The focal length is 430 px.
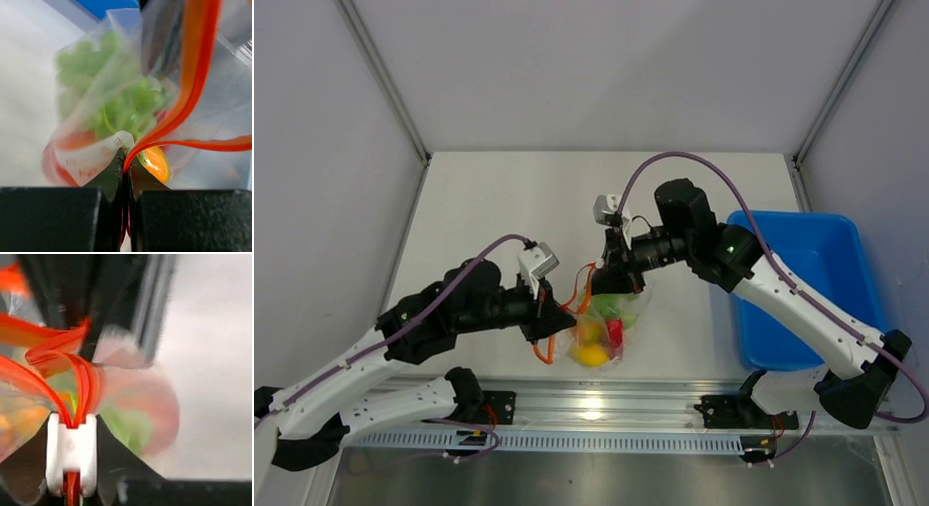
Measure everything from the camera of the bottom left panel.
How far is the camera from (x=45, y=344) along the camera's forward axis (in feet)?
0.64

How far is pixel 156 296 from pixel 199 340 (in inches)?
3.14

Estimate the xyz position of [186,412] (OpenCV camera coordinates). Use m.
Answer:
(0.066, 0.035, 0.487)

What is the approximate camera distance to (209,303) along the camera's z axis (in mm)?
527

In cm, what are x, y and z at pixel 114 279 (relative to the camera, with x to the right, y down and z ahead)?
(-0.5, -4.4, 18.5)

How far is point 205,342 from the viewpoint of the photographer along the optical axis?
511 mm

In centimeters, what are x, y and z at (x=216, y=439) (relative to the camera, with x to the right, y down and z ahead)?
(9.6, 6.3, 47.2)

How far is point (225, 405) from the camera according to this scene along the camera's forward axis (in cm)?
48.3

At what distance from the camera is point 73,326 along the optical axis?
199mm

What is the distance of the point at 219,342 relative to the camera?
0.51m

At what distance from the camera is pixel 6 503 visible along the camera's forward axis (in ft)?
0.13

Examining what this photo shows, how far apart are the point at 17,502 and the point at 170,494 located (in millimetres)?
17

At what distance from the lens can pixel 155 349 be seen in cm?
51.9

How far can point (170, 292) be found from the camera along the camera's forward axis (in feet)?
1.77
